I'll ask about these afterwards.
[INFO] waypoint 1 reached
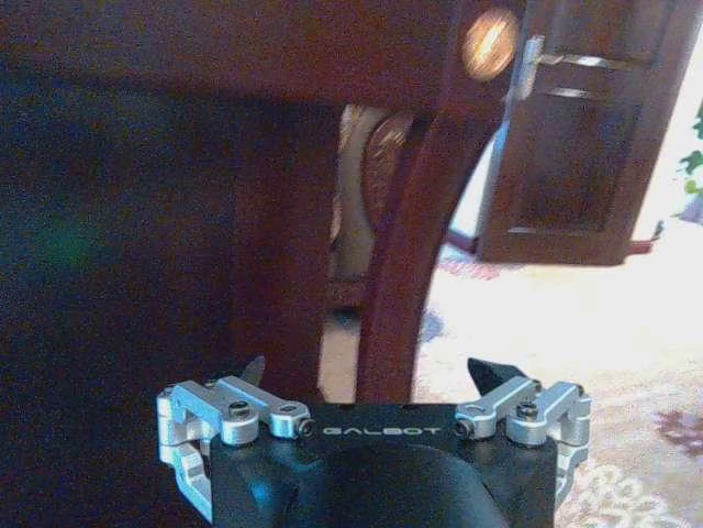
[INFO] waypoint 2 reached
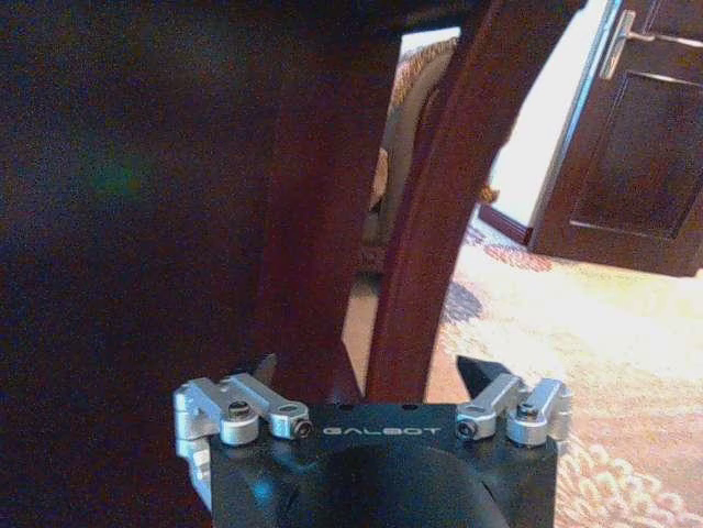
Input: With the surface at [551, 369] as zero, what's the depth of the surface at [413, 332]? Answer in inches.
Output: about -24.8 inches
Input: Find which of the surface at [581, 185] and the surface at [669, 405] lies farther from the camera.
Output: the surface at [581, 185]
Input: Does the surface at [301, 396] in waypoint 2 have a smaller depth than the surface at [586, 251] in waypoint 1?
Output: yes
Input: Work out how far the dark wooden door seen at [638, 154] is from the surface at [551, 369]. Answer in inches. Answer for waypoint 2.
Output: about 49.0 inches
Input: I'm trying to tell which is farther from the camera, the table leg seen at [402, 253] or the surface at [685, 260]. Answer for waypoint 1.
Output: the surface at [685, 260]
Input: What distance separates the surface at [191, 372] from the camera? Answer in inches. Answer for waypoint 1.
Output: about 30.8 inches
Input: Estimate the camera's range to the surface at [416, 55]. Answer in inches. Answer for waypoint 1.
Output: about 12.9 inches
